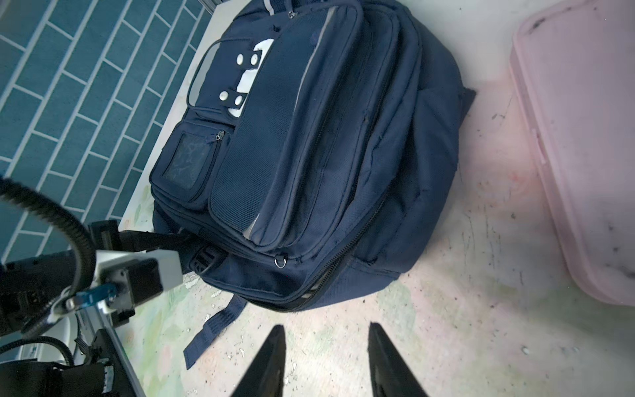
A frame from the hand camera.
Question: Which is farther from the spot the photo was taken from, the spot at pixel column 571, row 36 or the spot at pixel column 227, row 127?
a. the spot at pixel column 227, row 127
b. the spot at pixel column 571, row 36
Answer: a

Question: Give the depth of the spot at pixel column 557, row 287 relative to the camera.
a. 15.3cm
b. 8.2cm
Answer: a

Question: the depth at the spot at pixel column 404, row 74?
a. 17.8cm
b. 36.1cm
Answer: a

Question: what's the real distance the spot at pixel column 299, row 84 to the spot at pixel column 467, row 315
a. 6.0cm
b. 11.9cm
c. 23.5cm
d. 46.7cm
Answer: c

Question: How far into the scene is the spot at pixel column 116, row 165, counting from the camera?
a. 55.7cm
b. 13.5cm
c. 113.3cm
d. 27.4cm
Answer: a

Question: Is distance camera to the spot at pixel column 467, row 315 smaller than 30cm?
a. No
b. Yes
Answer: b

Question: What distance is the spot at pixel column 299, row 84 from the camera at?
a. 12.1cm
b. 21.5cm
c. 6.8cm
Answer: b

